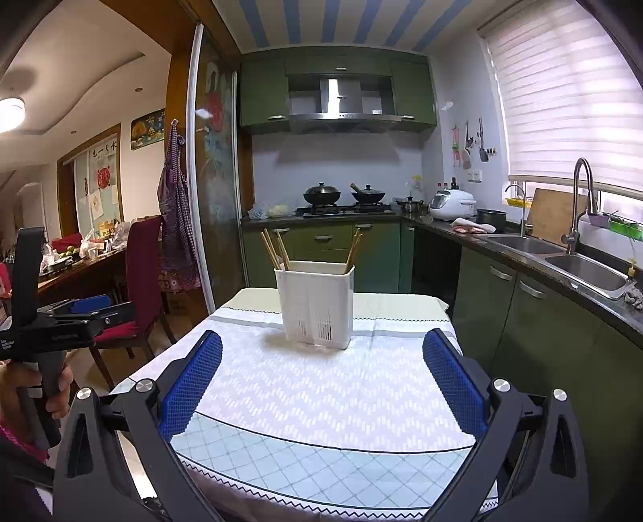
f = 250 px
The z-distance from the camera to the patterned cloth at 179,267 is 134.1 cm.
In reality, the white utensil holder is 13.9 cm wide.
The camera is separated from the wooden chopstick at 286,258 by 50.0 cm.
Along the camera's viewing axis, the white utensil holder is 43.9 cm out.
